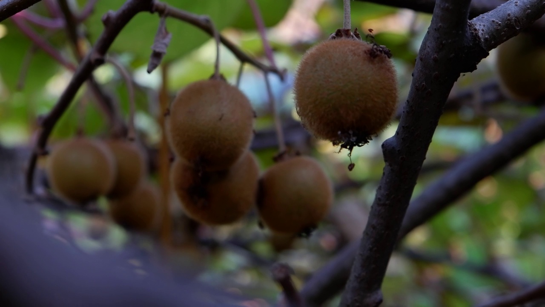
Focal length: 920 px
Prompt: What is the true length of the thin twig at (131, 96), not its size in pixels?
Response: It comes to about 1.8 inches.

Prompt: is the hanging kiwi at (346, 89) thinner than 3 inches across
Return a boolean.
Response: true

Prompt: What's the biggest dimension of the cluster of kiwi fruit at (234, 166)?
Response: About 4.1 inches.

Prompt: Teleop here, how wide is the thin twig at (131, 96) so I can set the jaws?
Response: I'd put it at 0.1 inches.

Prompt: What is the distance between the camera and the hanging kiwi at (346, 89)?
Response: About 16.3 inches.

